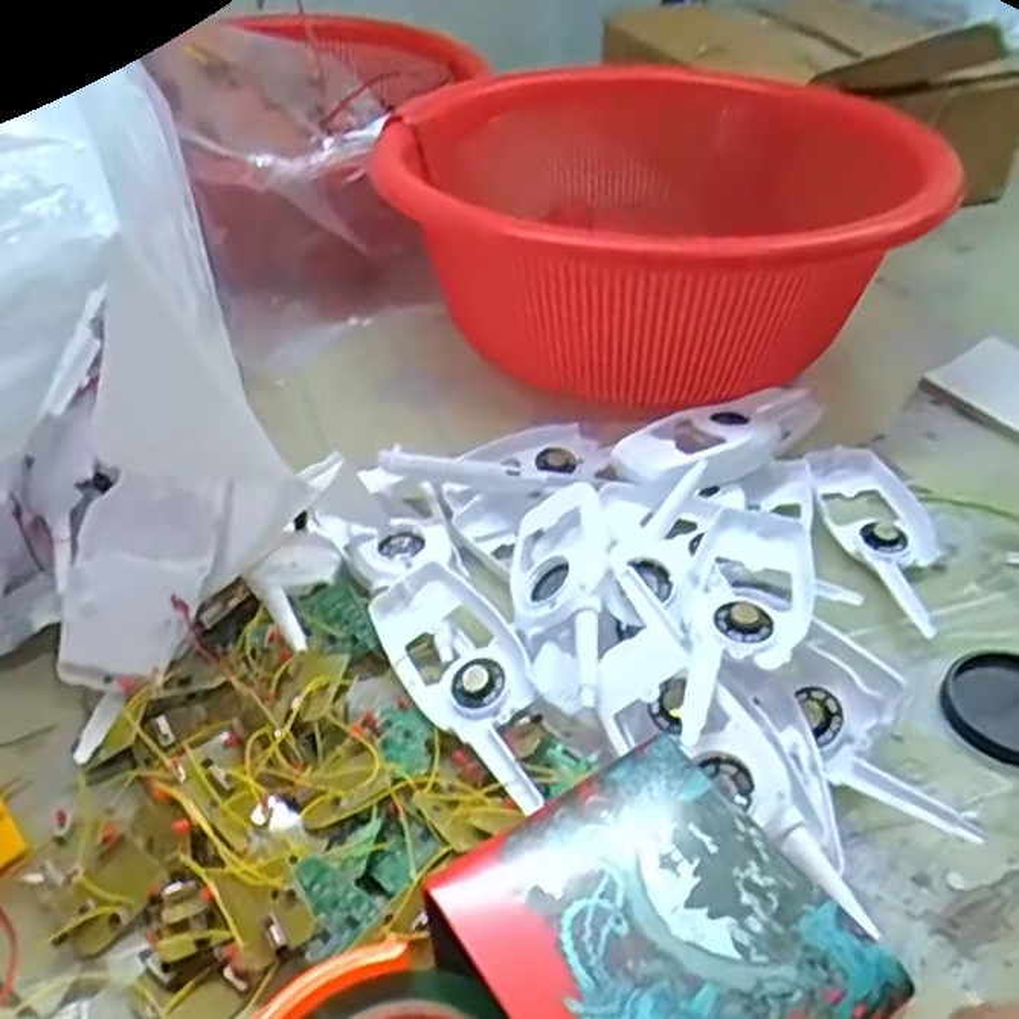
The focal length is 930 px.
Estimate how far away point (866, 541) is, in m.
0.565
